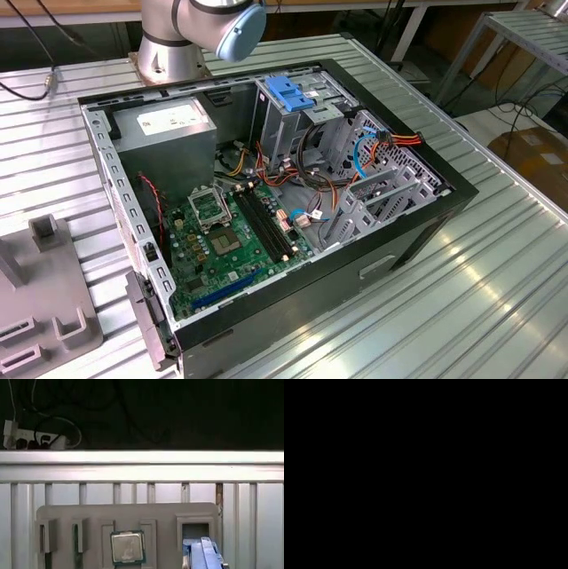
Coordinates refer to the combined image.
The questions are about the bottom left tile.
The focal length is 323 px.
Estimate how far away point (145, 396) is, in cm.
120.9
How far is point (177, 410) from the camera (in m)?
1.212
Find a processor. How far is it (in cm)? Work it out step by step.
Pixel: (128, 547)
Opposite edges: (126, 530), (128, 563)
Span in the image = √((128 - 126)² + (563 - 530)²) = 33 px
Actual span ≈ 3.6 cm
Depth = focal length · actual span / span in the image = 323 · 3.6 / 33 = 35.2 cm
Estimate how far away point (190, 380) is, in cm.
121.0
